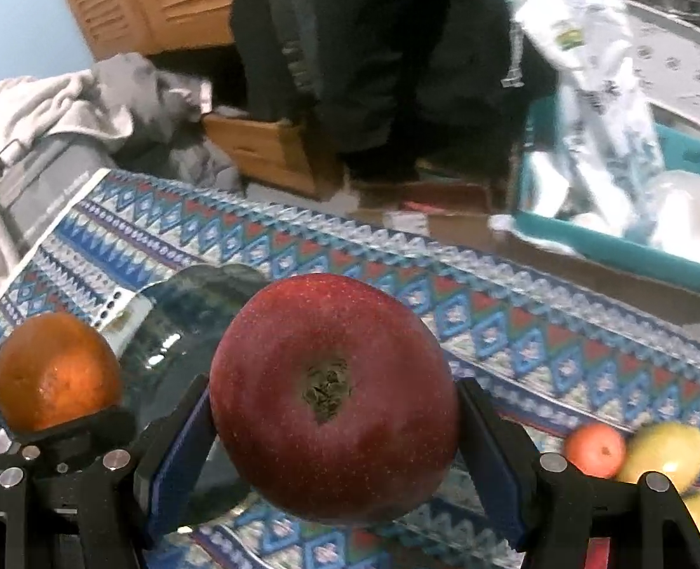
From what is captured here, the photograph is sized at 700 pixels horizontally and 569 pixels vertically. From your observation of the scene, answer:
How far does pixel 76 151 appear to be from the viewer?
1.685 feet

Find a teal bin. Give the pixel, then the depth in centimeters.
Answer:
(632, 227), 39.4 centimeters

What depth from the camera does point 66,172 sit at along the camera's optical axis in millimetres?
511

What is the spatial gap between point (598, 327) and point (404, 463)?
28.4cm

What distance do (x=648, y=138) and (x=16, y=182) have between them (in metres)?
0.964

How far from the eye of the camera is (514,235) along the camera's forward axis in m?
0.434

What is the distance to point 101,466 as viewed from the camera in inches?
2.60

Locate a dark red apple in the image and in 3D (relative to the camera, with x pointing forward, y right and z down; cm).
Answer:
(334, 395), at (7.8, -0.3, 2.3)

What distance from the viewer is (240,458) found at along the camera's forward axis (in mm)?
83

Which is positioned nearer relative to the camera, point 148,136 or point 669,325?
point 669,325

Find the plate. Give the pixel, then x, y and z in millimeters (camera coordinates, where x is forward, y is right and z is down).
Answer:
(187, 323), at (372, -164, 39)

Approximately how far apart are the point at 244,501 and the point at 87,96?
2.266ft

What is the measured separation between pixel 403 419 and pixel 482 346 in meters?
0.241

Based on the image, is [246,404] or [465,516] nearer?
[246,404]

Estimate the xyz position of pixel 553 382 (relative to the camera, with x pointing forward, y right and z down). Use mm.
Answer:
(279, 164, 78)

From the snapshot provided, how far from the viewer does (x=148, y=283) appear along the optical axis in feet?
1.380

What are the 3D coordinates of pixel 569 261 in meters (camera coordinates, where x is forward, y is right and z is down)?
(0.412, 0.260, -0.027)

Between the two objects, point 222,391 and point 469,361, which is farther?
point 469,361

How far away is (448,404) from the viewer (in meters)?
0.086

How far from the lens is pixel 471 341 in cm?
30.1
